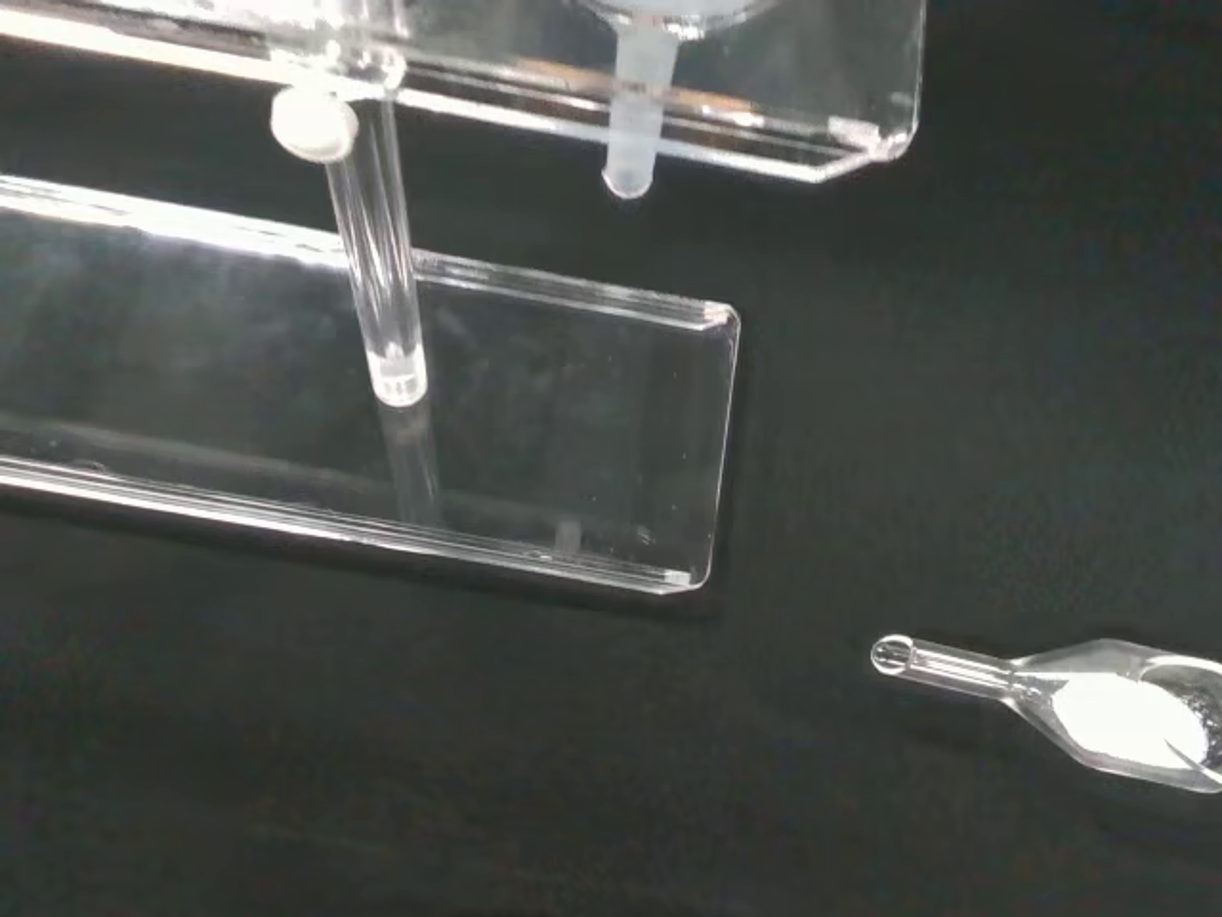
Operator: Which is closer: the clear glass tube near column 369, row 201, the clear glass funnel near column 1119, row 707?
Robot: The clear glass tube is the nearer one.
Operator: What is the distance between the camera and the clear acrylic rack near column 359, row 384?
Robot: That's 34.9 centimeters.
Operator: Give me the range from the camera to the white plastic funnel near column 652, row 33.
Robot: It's about 17.5 centimeters away.
